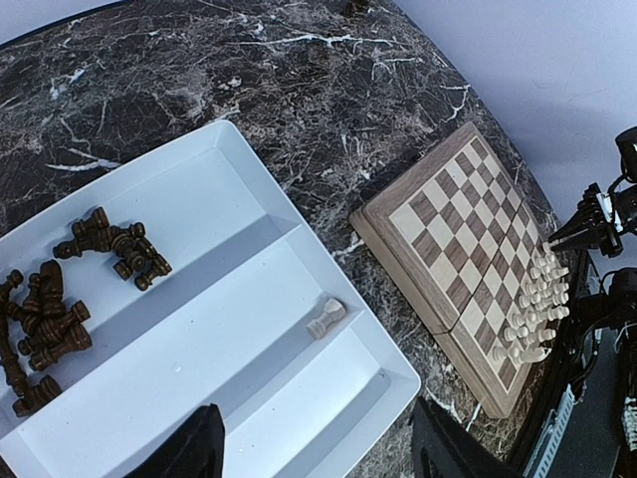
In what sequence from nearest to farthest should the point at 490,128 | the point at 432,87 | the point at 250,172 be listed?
1. the point at 250,172
2. the point at 432,87
3. the point at 490,128

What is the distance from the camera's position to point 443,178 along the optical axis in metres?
0.365

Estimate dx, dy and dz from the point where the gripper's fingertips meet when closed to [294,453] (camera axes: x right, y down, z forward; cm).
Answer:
(-1.5, 10.7, 13.1)

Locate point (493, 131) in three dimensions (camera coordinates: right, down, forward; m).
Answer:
(0.324, -0.191, 0.526)

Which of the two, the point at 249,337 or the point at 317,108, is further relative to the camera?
the point at 317,108

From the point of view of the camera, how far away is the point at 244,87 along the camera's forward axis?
12.45 inches

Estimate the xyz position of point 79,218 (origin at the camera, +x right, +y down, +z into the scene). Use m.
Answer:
(-0.168, -0.016, 0.209)

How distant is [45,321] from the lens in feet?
0.554

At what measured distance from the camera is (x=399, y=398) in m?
0.249

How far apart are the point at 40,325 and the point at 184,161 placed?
0.166 metres

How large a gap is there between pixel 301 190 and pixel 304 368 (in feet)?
0.507

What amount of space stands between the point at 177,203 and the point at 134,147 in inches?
2.50

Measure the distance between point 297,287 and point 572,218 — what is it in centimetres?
40.8

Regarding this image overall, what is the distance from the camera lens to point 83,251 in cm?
20.3

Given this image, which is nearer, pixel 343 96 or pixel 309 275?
pixel 309 275

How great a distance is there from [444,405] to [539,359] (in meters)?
0.124

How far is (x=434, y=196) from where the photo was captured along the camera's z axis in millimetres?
347

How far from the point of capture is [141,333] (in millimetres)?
209

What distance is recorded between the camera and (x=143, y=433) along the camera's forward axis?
186 millimetres

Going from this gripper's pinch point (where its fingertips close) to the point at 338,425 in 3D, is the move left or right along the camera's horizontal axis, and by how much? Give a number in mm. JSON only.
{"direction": "right", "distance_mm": 20}

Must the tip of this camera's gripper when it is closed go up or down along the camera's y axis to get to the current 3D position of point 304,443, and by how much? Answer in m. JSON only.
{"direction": "down", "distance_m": 0.101}

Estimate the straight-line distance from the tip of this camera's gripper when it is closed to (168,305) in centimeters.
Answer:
16.6

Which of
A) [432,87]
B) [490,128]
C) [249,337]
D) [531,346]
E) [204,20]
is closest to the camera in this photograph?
[249,337]

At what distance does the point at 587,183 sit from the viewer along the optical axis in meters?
0.529

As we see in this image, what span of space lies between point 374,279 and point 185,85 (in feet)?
0.840

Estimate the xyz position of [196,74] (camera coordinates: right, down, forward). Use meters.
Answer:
(-0.112, -0.163, 0.297)

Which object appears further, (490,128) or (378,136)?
(490,128)
